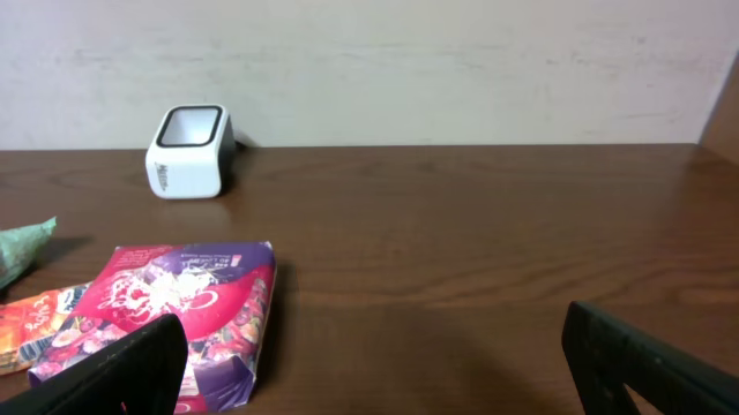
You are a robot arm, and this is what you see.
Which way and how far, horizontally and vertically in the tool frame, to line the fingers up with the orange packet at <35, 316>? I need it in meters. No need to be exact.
Shift 0.25 m to the left and 0.12 m down.
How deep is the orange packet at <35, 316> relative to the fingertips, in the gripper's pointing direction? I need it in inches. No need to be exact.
6 in forward.
